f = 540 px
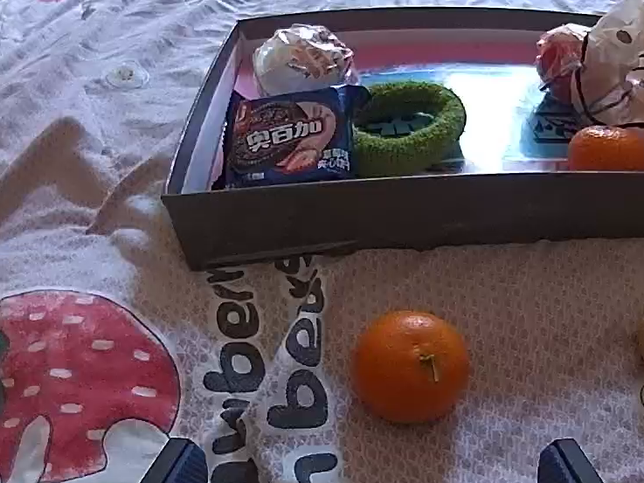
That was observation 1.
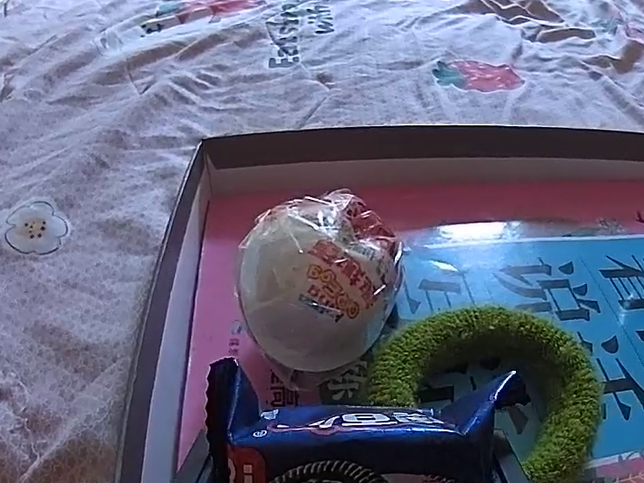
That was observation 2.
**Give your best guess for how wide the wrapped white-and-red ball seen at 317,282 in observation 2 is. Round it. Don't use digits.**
five centimetres

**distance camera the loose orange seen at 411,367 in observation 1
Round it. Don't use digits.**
seventeen centimetres

